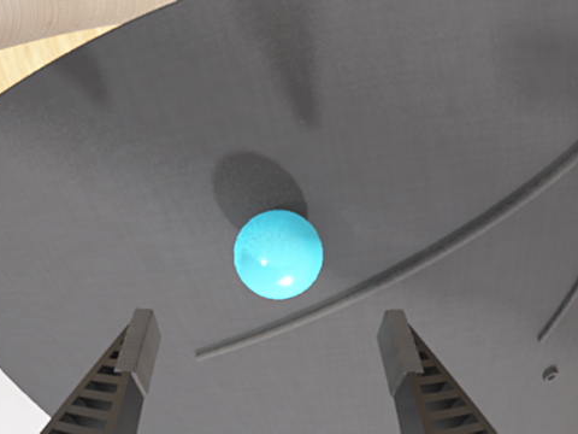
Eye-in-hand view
Straight-line distance, gripper fingertips to the ball?
A: 2 cm
B: 5 cm
C: 9 cm
B: 5 cm
Sideways, where's the nut compared to the fingertips?
A: 29 cm left
B: 29 cm right
B: 29 cm right
does the tool need to go right to center on the spot at (190, 267)
A: No
B: Yes
A: No
Quick check: fingertips to the nut, along the approach axis, how far?
A: 4 cm
B: 9 cm
A: 4 cm
Identify whether the spot at (361, 222) is left or right of the gripper in the image.
A: right
B: left
A: right
How far in the gripper's pointing direction does the spot at (361, 222) lie beyond the fingertips?
A: 13 cm
B: 20 cm
C: 8 cm
D: 31 cm
C: 8 cm
